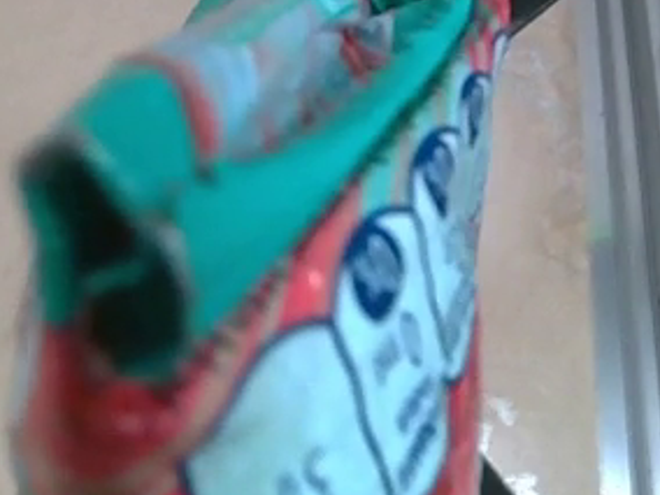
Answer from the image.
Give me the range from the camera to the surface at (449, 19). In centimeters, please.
7
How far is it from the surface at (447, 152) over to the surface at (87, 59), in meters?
0.35
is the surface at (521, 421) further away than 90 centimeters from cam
No.
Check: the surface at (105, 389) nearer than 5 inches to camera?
Yes.
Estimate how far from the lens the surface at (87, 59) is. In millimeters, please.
388
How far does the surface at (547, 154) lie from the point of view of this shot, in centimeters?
44
